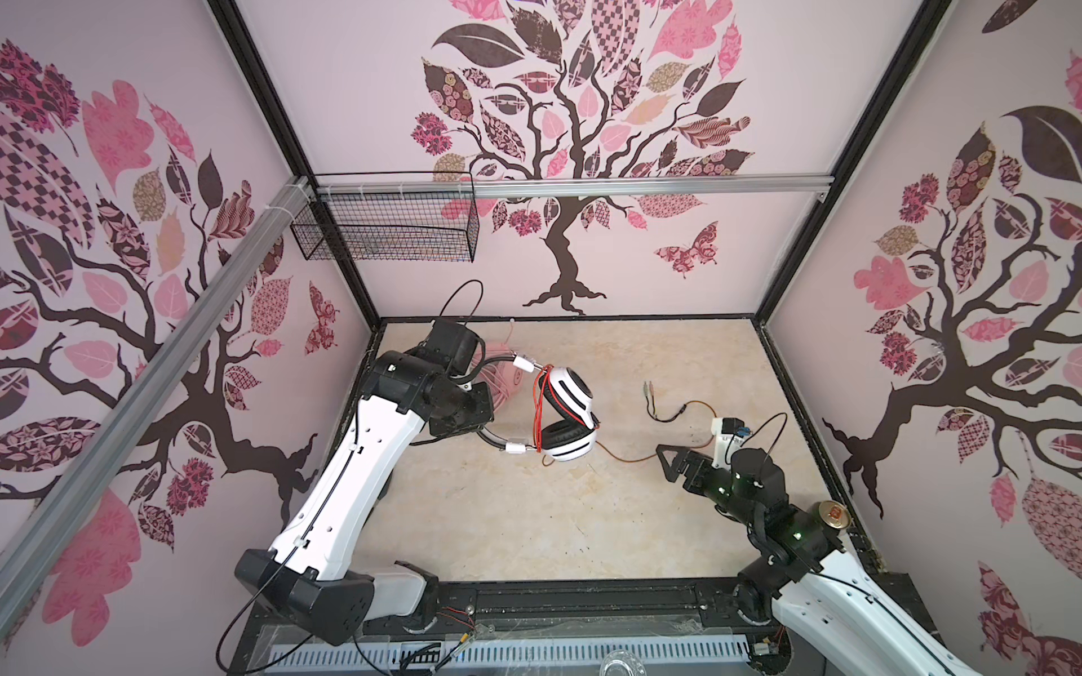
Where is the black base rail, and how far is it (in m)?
(717, 607), 0.749 m
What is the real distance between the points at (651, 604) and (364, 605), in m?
0.541
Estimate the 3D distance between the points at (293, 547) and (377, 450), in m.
0.111
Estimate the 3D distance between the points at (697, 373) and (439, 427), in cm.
75.5
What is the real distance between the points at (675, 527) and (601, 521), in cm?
15.6
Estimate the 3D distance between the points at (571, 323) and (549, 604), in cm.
74.0
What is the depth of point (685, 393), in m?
1.072
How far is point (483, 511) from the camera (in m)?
0.881
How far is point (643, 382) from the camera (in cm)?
108.8
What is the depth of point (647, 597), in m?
0.776
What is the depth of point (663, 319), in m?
1.261
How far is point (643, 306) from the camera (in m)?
1.256
